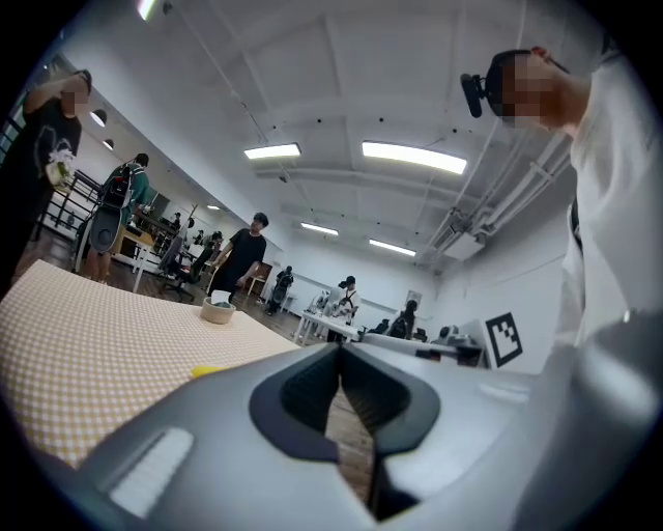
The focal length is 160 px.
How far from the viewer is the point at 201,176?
247.9 centimetres

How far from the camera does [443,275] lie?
170.60 inches

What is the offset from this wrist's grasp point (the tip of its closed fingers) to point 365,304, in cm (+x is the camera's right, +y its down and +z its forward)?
(92.3, 121.1, 463.7)

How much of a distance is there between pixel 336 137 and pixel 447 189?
2.189 m

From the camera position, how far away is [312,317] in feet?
7.137

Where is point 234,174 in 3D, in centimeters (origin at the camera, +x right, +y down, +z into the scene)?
(-252.6, -224.1, 320.8)

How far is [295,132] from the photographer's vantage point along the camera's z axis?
2419 mm

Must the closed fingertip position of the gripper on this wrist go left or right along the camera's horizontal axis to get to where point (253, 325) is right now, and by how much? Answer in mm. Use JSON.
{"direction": "left", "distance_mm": 537}

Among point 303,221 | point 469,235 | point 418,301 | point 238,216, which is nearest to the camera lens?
point 469,235

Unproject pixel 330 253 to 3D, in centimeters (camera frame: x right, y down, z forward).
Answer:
(-15.1, -36.0, 535.3)

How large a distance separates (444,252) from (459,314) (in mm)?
1390

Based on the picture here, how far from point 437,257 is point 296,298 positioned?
4.462 meters

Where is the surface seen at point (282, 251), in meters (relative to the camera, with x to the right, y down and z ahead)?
(-2.002, -0.472, 5.702)

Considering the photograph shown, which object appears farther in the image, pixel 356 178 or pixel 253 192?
pixel 253 192

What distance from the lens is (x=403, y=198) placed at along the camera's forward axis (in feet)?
9.766

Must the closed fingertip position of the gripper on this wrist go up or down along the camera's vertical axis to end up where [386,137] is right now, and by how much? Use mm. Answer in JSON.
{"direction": "up", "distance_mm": 2074}

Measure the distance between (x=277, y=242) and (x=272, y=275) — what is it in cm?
118.9

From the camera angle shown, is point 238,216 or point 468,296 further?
point 238,216

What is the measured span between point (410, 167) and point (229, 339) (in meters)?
3.244

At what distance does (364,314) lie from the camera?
4.672 meters

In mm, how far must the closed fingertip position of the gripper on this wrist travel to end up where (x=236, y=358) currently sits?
604

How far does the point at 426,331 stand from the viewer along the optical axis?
4124 millimetres

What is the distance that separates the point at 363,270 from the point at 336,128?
3923 millimetres

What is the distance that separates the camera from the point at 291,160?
3.151 metres

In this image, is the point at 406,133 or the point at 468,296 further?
the point at 468,296

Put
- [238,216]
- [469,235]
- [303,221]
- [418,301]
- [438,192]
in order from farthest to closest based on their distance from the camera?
1. [303,221]
2. [418,301]
3. [238,216]
4. [438,192]
5. [469,235]

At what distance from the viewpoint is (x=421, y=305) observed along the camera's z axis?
4.470 metres
